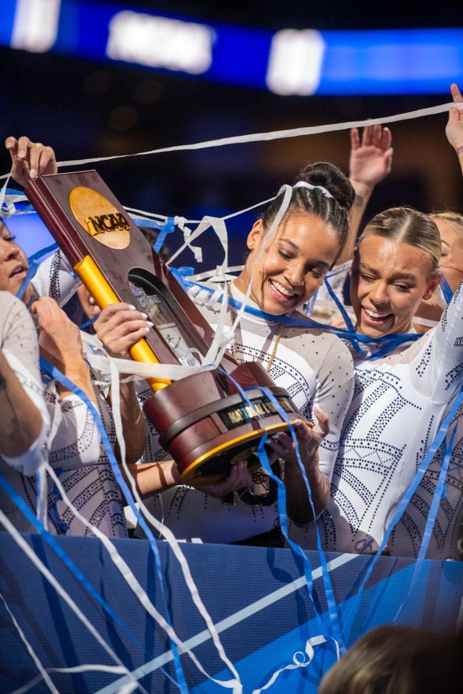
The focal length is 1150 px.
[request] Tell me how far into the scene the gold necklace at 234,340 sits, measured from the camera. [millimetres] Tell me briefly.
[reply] Relative to the camera, the gold necklace at 234,340 sits at a depth of 1876 mm.
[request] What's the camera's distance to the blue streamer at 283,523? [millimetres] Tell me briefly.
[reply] The estimated depth of the blue streamer at 283,523 from the camera is 1537 mm.
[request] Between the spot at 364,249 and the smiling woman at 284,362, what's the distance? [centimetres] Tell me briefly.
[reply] The 3D distance between the spot at 364,249 and the smiling woman at 284,362 comes to 26.4 cm.
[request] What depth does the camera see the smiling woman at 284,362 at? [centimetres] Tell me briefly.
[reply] Looking through the camera, the smiling woman at 284,362 is about 184.7 cm away.
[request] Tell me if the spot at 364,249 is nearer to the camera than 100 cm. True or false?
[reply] false
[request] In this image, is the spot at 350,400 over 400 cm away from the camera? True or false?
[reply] false
